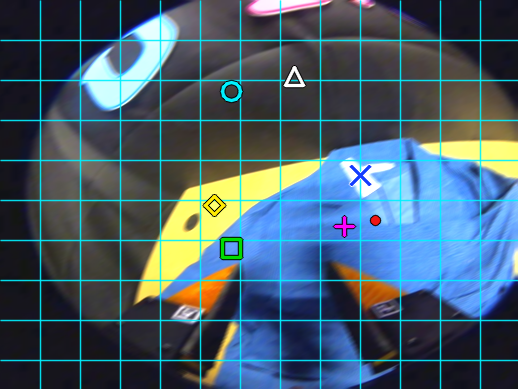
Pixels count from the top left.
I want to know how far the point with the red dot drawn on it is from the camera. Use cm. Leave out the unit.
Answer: 18.4
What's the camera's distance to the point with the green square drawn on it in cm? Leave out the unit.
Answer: 26.2
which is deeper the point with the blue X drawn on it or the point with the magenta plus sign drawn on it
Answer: point with the blue X drawn on it
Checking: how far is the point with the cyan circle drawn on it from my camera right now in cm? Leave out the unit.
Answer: 22.9
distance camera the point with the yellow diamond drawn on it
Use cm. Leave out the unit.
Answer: 39.7
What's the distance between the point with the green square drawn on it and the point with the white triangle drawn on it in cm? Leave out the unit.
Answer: 31.2
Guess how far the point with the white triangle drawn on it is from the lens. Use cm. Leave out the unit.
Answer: 18.8
